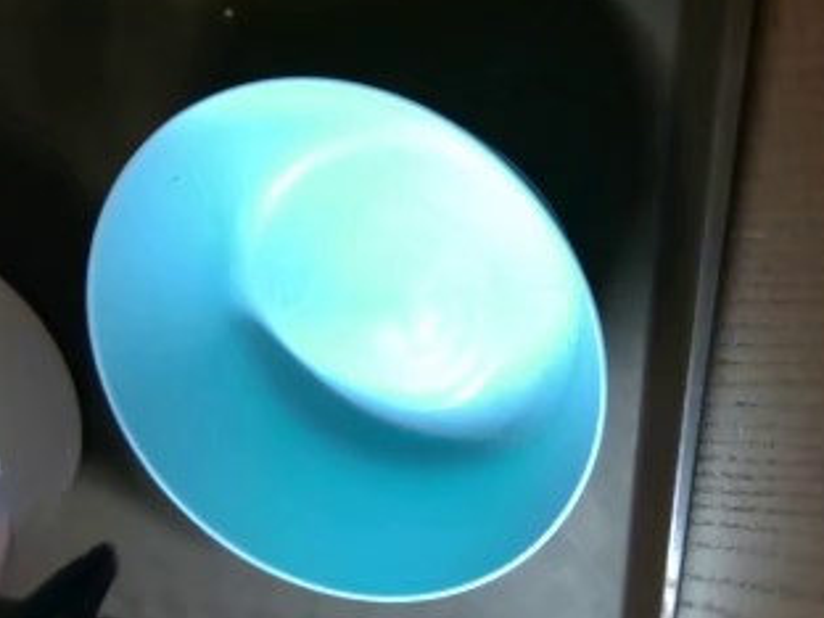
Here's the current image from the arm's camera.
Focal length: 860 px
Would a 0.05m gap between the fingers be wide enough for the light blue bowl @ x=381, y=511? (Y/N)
N.

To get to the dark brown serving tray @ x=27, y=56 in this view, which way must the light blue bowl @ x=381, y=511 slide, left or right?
Left.

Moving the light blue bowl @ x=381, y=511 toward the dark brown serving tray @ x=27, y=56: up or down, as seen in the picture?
Up.

